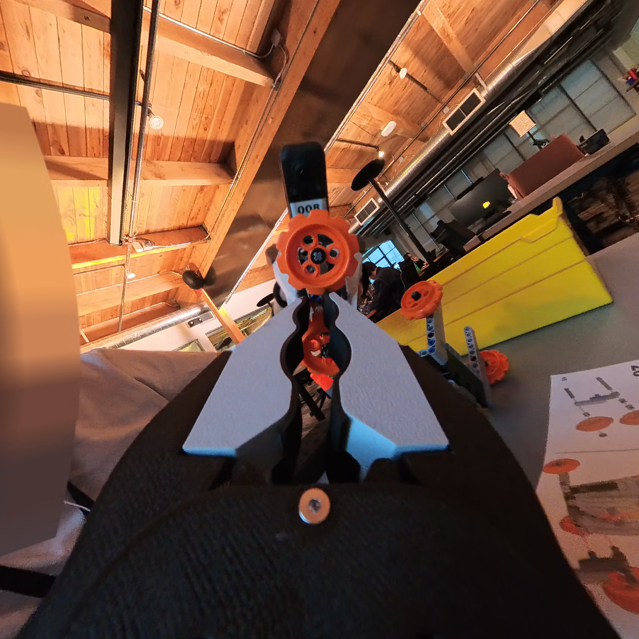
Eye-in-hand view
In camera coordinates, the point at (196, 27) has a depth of 2.19 m.
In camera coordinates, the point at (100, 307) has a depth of 4.22 m.
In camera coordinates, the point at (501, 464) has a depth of 0.06 m.
